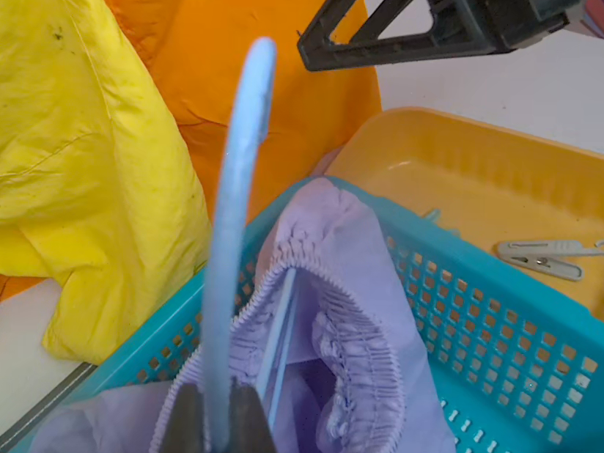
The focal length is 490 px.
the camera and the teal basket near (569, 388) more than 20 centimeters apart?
Yes
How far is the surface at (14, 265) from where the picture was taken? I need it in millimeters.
Around 413 millimeters.
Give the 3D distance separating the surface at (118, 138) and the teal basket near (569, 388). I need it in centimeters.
I get 29.7 centimeters.
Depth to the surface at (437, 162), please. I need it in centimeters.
53.9 centimeters or so.
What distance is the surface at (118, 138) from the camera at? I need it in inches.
The surface at (118, 138) sits about 9.9 inches away.
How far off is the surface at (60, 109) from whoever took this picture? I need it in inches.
10.9 inches.
